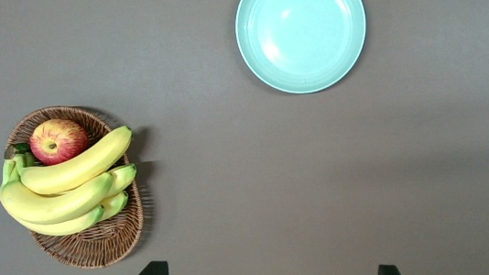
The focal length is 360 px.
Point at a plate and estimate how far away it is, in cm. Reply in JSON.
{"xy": [299, 16], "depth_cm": 55.8}
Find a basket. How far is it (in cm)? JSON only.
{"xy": [103, 245], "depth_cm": 62.0}
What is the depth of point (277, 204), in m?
0.617
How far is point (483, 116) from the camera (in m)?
0.588
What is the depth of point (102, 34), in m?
0.571
